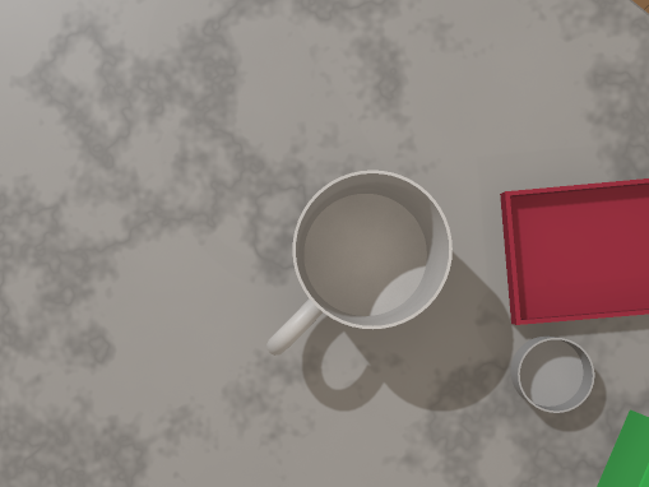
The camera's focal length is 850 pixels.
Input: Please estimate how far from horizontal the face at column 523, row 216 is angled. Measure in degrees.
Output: 0
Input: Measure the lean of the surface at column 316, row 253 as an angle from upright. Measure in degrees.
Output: 90
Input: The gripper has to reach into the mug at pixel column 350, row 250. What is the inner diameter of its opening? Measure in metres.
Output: 0.074
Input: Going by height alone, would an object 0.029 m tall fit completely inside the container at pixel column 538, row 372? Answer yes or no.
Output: no
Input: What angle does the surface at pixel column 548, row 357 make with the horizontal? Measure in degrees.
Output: 0
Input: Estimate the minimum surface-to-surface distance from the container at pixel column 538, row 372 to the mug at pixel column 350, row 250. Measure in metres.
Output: 0.064
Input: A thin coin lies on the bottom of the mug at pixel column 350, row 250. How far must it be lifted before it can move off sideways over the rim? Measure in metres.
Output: 0.068
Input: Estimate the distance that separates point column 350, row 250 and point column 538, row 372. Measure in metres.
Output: 0.126
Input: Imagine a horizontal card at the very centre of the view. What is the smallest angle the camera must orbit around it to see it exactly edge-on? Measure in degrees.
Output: 87
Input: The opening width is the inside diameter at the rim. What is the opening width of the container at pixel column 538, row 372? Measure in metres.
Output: 0.039
